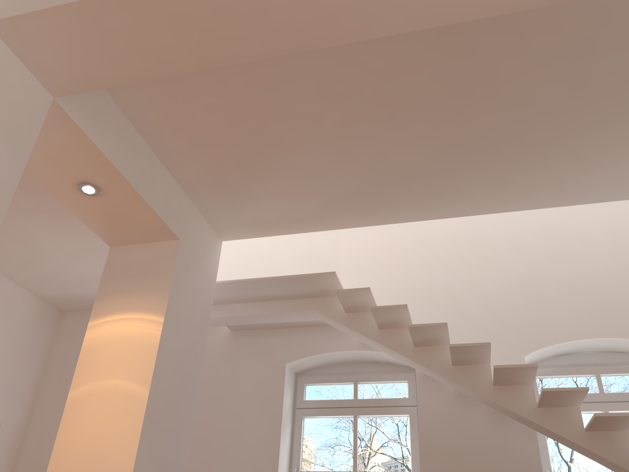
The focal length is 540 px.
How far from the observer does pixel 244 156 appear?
13.1 ft

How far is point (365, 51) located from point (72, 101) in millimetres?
1721

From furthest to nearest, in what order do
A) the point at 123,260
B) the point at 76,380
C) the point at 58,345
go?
the point at 58,345
the point at 123,260
the point at 76,380

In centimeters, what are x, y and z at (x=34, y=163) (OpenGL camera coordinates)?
(-181, 47, -352)

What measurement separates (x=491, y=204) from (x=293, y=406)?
2905 millimetres

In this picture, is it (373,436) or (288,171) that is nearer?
(288,171)

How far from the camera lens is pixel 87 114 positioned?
329cm

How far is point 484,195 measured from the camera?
425 cm

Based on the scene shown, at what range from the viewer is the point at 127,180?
143 inches

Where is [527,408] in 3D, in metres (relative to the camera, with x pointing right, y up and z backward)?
(1.62, -1.31, -4.14)

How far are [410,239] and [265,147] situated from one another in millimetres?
2580

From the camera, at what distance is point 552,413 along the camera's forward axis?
4.08 meters

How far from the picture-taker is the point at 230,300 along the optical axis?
5.25m

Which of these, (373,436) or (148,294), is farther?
(373,436)

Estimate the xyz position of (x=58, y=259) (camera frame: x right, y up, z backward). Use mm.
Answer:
(-2577, -232, -5487)

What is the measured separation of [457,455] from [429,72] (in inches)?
129

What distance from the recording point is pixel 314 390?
752 centimetres

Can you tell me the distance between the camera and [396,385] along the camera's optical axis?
7.27 m

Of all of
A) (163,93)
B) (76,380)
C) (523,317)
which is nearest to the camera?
(163,93)

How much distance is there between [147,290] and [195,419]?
2027 millimetres

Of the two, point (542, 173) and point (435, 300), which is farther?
point (435, 300)

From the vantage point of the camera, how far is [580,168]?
393 cm

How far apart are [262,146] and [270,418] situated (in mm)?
2805
